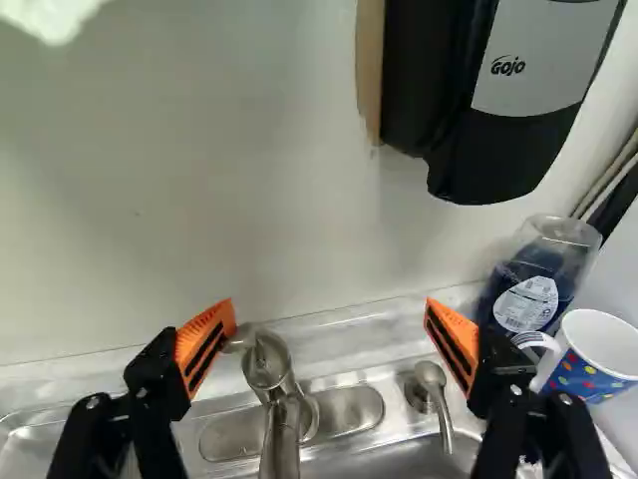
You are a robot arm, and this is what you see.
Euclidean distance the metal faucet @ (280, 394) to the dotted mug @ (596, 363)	33.1 cm
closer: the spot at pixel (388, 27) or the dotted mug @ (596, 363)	The spot at pixel (388, 27)
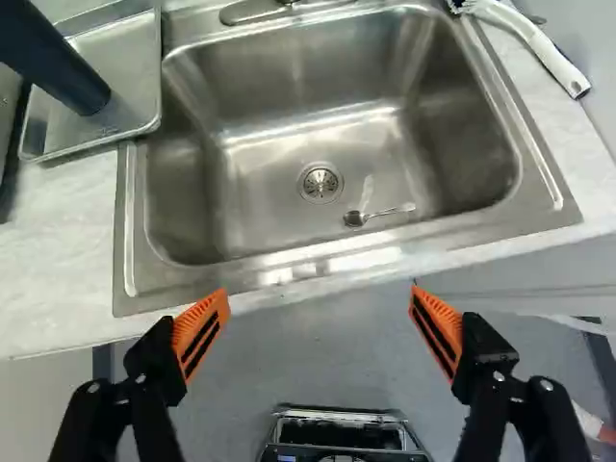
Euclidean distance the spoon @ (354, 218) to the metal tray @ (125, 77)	49.3 cm
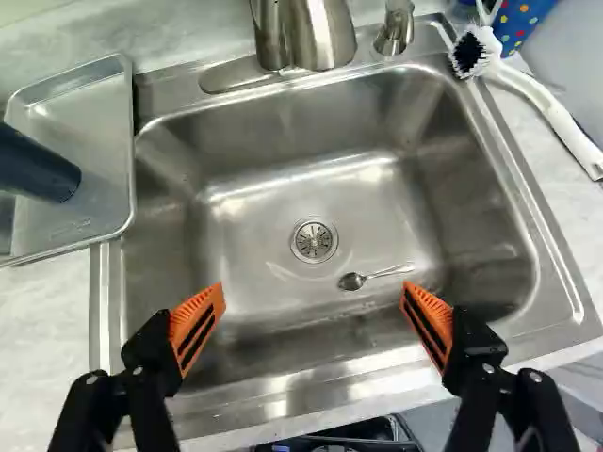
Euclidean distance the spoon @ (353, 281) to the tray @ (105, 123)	52.6 cm
